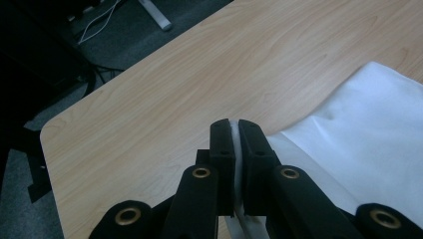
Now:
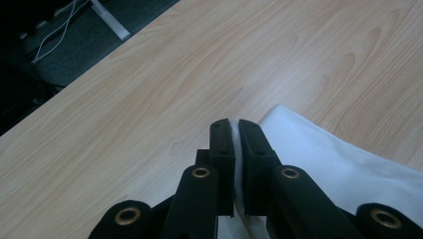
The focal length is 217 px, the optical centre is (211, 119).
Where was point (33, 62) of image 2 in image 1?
[78, 43]
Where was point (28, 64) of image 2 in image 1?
[75, 44]
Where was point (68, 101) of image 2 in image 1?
[164, 58]
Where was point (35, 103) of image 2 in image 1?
[79, 80]
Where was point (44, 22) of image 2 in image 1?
[90, 7]
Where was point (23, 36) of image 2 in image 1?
[71, 19]
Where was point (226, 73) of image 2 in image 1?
[310, 43]
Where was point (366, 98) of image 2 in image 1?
out of view
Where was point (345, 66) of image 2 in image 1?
out of view
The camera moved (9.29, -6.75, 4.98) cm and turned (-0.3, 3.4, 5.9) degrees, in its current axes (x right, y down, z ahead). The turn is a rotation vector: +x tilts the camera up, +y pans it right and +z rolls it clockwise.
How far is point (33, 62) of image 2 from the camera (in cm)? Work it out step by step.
In image 1: (78, 43)
Lens distortion: small
Without the rotation = (78, 43) rotated by (0.3, -3.4, -5.9) degrees = (52, 54)
Disparity in x = 52 − 33 = 19 px
Pixels from centre = 52 − 211 = -159 px
Depth = (focal length × move right − pixels from centre × move ahead) / disparity = (217 × 9.29 − (-159) × 4.98) / 19 = (2015.93 − (-791.82)) / 19 = 2807.75 / 19 = 147.8 cm
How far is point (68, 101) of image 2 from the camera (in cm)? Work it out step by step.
In image 1: (164, 58)
Lens distortion: small
Without the rotation = (164, 58) rotated by (0.3, -3.4, -5.9) degrees = (144, 62)
Disparity in x = 144 − 68 = 76 px
Pixels from centre = 144 − 211 = -67 px
Depth = (focal length × move right − pixels from centre × move ahead) / disparity = (217 × 9.29 − (-67) × 4.98) / 76 = (2015.93 − (-333.66)) / 76 = 2349.59 / 76 = 30.9 cm
